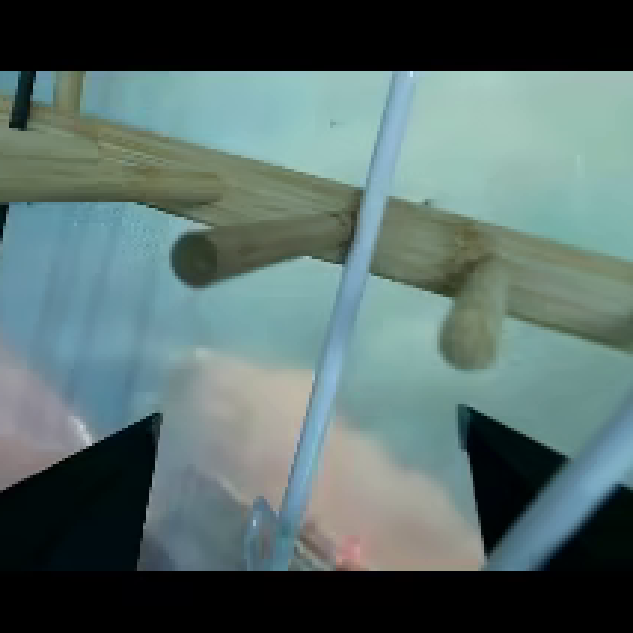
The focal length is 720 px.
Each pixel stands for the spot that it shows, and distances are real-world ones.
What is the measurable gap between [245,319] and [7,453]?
0.116 meters

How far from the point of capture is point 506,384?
8.29 inches

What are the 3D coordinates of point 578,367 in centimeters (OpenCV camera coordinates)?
(7.4, 1.4, 20.4)

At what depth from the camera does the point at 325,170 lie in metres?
0.218

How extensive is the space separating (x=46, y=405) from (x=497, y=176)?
0.178 m

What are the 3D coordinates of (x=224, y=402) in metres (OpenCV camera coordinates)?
(-0.031, 0.029, 0.238)

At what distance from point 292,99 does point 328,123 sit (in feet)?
0.045

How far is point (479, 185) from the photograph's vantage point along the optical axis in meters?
0.206

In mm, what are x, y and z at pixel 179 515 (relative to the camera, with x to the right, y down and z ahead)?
(-48, 70, 249)

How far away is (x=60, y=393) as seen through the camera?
0.851 ft

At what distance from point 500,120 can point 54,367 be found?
0.174 m

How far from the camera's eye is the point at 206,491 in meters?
0.244

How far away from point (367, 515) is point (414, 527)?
0.050 feet

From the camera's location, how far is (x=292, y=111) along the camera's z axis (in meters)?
0.220

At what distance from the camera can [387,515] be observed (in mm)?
226

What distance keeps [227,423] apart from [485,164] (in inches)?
4.57

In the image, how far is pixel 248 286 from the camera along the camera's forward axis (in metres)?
0.230

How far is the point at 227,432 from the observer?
0.239 metres
